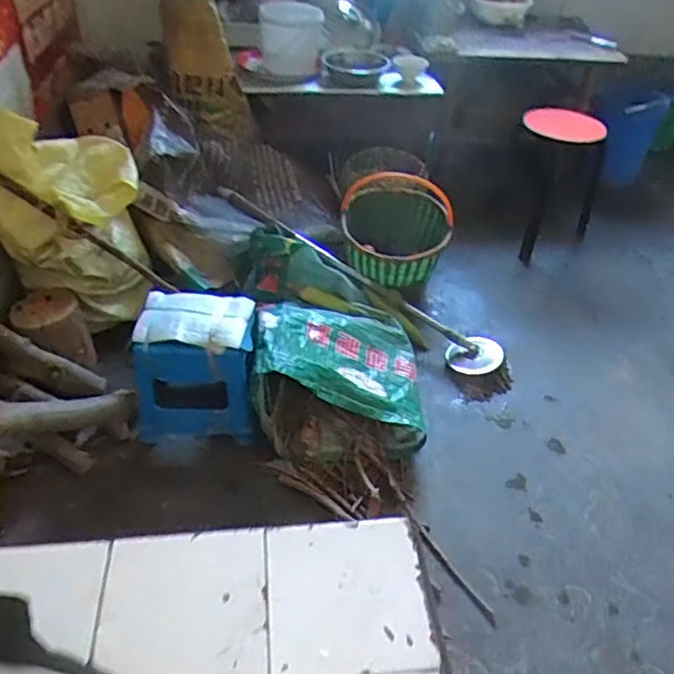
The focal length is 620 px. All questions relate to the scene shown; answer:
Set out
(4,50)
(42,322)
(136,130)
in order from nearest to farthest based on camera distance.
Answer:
(42,322) → (4,50) → (136,130)

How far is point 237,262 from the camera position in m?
1.97

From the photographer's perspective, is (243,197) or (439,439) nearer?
(439,439)

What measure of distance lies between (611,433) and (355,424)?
712 mm

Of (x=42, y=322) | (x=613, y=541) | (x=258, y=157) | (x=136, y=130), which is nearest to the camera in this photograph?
(x=613, y=541)

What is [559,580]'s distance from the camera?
1.37m

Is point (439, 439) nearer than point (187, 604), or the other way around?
point (187, 604)

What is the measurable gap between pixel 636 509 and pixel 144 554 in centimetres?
133.2

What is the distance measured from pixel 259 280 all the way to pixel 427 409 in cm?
68.2

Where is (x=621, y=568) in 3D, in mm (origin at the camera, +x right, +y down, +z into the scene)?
(645, 525, 1401)

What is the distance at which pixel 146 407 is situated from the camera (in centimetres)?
158.0

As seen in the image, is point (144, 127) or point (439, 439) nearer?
point (439, 439)

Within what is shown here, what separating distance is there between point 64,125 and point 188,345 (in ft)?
4.20

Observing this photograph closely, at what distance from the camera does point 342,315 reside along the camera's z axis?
1.88m

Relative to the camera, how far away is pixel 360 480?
152.3cm

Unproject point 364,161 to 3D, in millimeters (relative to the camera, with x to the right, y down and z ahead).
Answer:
(120, -761, 2682)

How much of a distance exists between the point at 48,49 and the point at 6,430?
1476mm

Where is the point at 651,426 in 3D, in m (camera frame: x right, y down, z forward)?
(0.883, 0.252, 1.738)

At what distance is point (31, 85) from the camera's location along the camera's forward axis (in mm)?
2017

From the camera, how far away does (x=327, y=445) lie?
1629 millimetres

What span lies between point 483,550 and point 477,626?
171 mm

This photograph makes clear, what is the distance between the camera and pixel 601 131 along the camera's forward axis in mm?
2440

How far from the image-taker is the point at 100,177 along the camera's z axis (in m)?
1.60
